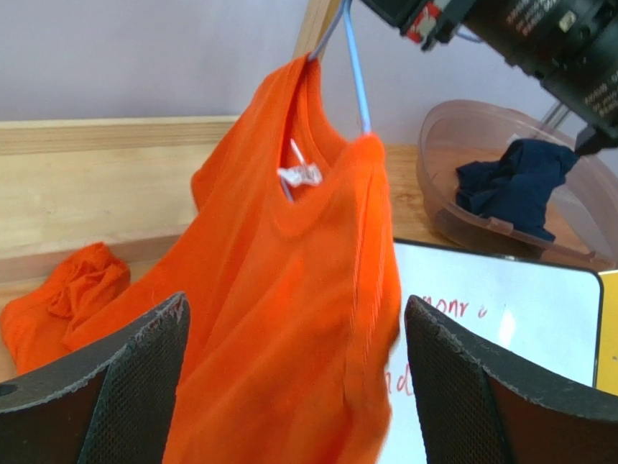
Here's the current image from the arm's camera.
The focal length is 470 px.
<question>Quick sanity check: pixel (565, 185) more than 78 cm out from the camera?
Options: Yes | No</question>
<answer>Yes</answer>
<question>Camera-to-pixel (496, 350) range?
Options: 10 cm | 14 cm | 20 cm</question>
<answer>10 cm</answer>
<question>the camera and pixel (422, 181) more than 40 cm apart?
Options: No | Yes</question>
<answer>Yes</answer>
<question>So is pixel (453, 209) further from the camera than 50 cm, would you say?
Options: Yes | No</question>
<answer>Yes</answer>
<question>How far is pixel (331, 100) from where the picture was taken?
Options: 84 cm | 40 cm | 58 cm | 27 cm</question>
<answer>84 cm</answer>
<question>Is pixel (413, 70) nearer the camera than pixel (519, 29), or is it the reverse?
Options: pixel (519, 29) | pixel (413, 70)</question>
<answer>pixel (519, 29)</answer>
